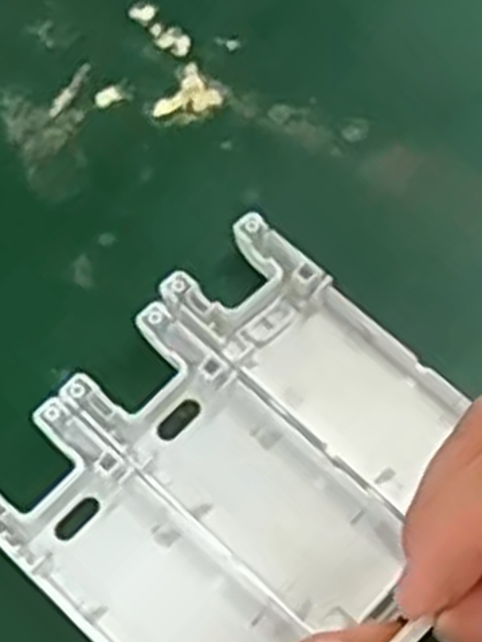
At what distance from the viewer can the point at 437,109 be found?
34.1 cm

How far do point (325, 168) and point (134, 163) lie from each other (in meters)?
0.06

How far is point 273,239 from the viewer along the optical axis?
305mm

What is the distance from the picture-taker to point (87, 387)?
281mm

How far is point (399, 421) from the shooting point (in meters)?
0.29

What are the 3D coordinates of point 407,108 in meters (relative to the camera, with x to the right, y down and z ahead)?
(0.053, -0.068, 0.340)

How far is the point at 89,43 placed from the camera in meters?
0.35

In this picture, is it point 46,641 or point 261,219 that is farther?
point 261,219

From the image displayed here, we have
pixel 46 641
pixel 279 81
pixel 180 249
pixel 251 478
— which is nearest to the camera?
pixel 46 641

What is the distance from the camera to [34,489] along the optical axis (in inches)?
10.84

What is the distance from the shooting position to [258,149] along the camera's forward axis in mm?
334

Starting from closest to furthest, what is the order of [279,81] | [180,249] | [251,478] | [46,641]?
[46,641] < [251,478] < [180,249] < [279,81]

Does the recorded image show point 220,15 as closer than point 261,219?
No

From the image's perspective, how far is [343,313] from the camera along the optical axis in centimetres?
29.9

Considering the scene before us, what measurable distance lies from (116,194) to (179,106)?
3.9 cm

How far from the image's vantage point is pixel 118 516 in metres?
0.27

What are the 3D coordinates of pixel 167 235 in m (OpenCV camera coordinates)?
(-0.023, -0.026, 0.317)

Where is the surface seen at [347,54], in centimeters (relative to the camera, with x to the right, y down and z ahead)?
(3.5, -8.8, 35.1)

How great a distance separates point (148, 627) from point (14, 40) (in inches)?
7.98

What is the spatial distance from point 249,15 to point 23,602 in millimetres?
208

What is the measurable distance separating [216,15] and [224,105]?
3.6cm

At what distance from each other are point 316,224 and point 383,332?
4.3cm

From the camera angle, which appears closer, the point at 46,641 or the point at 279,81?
the point at 46,641
